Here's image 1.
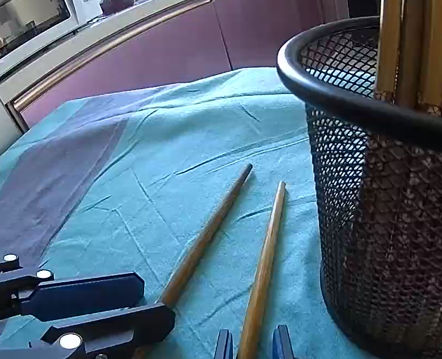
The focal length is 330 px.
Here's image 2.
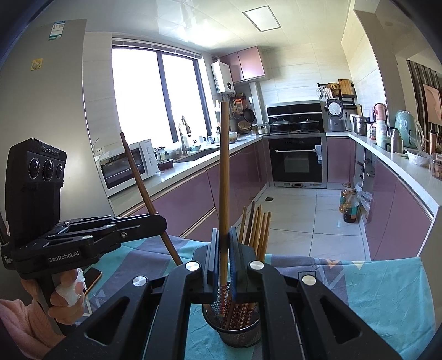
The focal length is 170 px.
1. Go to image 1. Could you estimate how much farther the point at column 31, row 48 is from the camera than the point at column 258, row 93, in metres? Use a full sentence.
Along the optical axis, the point at column 31, row 48 is offset behind the point at column 258, row 93 by 0.456 metres.
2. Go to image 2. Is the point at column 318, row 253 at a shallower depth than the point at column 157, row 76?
yes
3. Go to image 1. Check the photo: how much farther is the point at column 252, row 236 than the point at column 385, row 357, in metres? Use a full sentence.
Compared with the point at column 385, row 357, the point at column 252, row 236 is farther from the lens by 0.065 metres.
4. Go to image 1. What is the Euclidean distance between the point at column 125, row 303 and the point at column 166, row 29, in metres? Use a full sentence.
From the point at column 125, row 303 to the point at column 166, row 29 it is 0.859 metres.
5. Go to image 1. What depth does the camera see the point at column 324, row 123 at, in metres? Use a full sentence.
The camera is separated from the point at column 324, row 123 by 0.085 metres.
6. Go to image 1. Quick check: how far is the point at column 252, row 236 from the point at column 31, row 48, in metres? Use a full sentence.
The point at column 31, row 48 lies at a distance from the point at column 252, row 236 of about 0.851 metres.
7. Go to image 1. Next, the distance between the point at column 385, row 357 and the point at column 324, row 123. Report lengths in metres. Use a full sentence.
From the point at column 385, row 357 to the point at column 324, row 123 it is 0.083 metres.
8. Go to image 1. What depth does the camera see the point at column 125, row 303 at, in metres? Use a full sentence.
The scene depth at the point at column 125, row 303 is 0.143 metres.
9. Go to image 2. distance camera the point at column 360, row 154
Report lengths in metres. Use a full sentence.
Looking through the camera, the point at column 360, row 154 is about 1.303 metres away.
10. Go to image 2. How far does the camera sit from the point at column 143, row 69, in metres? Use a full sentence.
From the lens, the point at column 143, row 69 is about 1.284 metres away.
